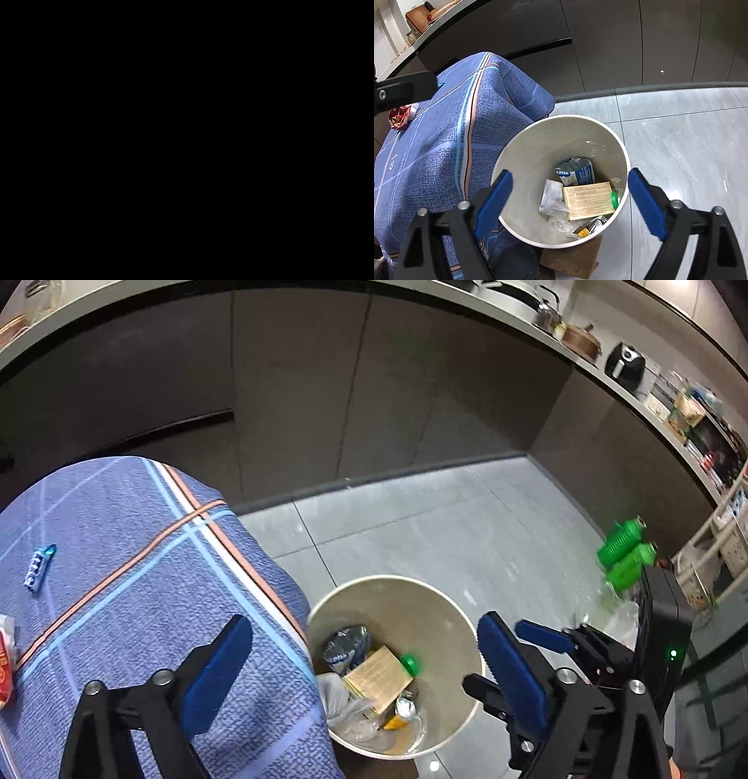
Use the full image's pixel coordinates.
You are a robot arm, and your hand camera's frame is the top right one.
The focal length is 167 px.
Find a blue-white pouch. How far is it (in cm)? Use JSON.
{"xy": [575, 171], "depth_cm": 32.7}
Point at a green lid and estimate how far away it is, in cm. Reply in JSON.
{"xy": [614, 199], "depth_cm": 31.7}
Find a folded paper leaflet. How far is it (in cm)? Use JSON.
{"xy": [588, 200], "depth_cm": 31.4}
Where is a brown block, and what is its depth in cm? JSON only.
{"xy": [573, 259], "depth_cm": 30.6}
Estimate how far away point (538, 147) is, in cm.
29.9
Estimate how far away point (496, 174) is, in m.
0.225
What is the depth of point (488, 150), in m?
0.216
